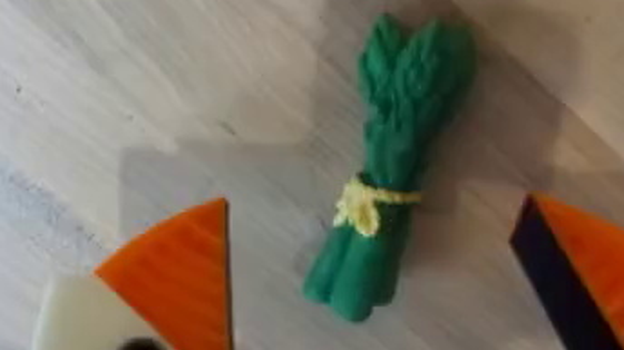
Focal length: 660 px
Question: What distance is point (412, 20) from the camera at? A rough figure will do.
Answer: 22 centimeters

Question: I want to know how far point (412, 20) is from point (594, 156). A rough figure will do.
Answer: 8 centimeters

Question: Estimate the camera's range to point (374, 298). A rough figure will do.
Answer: 22 centimeters

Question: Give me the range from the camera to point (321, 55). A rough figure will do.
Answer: 22 centimeters

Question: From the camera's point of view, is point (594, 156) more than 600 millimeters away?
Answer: No

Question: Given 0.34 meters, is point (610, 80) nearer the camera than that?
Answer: Yes

